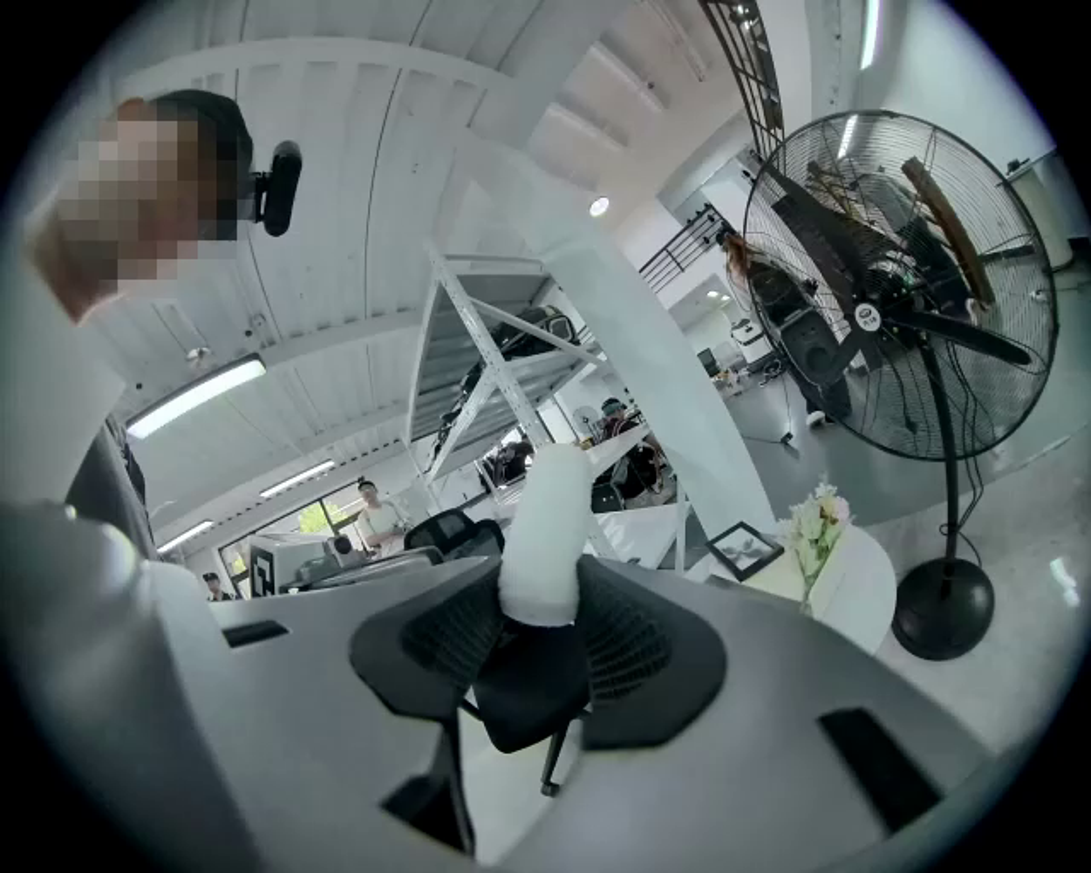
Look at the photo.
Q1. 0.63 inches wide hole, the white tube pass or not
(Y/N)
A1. N

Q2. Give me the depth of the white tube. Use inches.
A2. 4.3 inches

